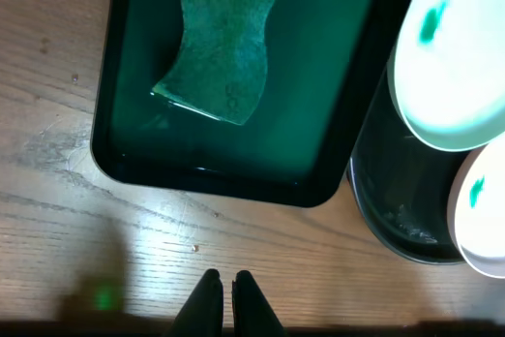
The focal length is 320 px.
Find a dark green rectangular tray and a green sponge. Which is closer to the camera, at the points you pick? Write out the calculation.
Dark green rectangular tray: pixel (271, 160), depth ≈ 27.0 cm
Green sponge: pixel (213, 81), depth ≈ 20.7 cm
Comparison: 20.7 < 27.0
Answer: green sponge
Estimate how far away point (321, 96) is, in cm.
26.0
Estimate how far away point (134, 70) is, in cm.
21.7
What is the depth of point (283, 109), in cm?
25.7
